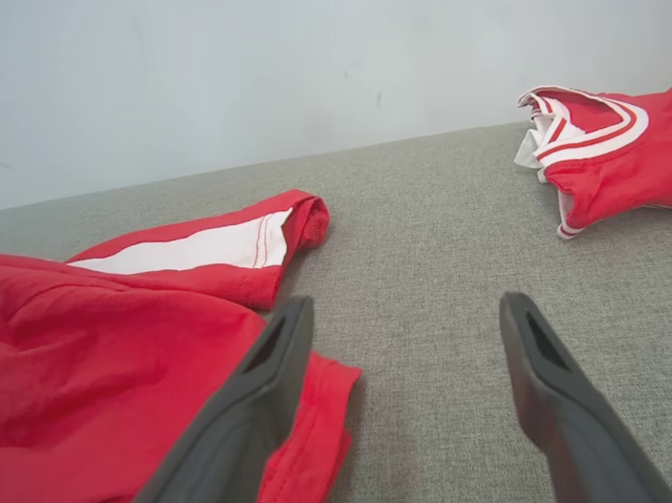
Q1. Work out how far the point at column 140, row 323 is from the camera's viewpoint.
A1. around 240mm

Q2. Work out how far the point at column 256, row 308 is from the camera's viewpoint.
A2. around 256mm

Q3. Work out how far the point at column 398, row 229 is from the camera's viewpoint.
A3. around 283mm

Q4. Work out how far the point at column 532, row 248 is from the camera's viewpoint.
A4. around 235mm

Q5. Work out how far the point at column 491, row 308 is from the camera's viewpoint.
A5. around 210mm

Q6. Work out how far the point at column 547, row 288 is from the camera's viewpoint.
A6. around 209mm

